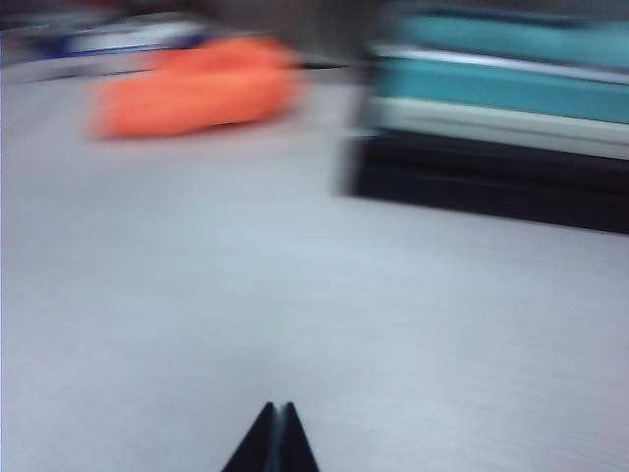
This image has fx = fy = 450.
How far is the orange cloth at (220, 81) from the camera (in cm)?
48.3
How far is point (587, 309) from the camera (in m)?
0.30
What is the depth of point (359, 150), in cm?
36.2
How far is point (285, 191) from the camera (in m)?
0.38
